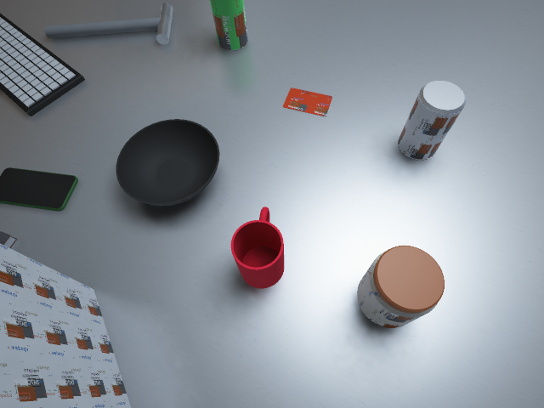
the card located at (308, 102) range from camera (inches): 26.2
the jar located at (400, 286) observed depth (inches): 15.3
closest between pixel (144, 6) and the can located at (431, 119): can located at (431, 119)
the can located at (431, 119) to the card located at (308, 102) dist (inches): 9.5
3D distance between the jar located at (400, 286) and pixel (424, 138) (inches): 10.5
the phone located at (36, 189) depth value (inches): 23.3
